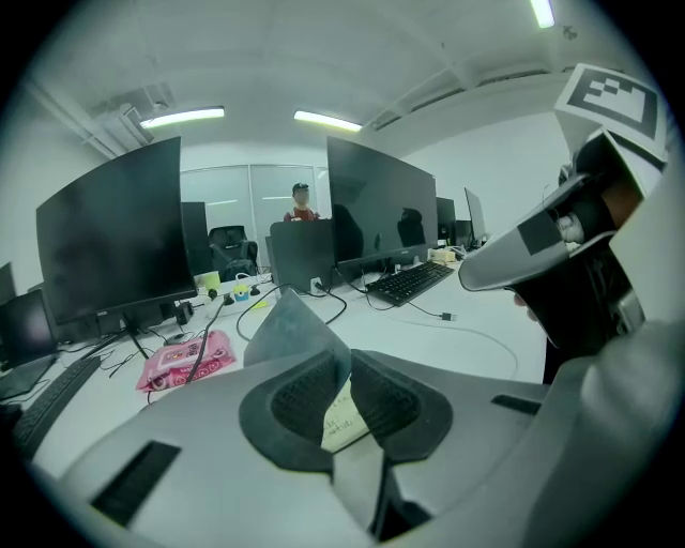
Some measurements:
Which lies at the greater depth: the surface at <273, 150> or the surface at <465, 265>?
The surface at <273, 150>

Tell me which of the surface at <417, 288> and the surface at <457, 165> is more distant from the lens.
The surface at <457, 165>

Does the camera see the surface at <439, 153> from a shorter distance than the surface at <206, 304>?
No

Depth reading at the surface at <277, 219>? Roughly is fine.
Approx. 2.8 m

Estimate, in the real 3D scene, the distance from the surface at <206, 304> to the surface at <439, 153>. Roughly is fine.
Approx. 4.0 m

